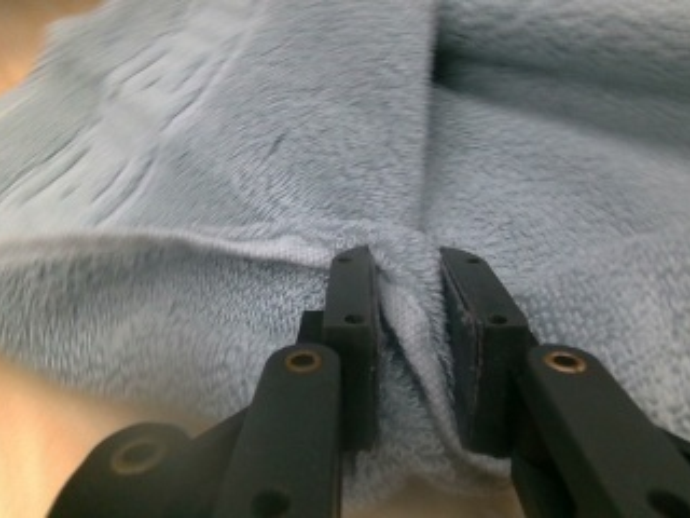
The additional distance from the camera to the spot at (257, 93), beyond the spot at (37, 417), is 0.041 m.
The distance separating the spot at (37, 417) and the spot at (428, 424) is roughly 0.104 m.
The distance between the lens and the spot at (208, 415) is 0.104 m.
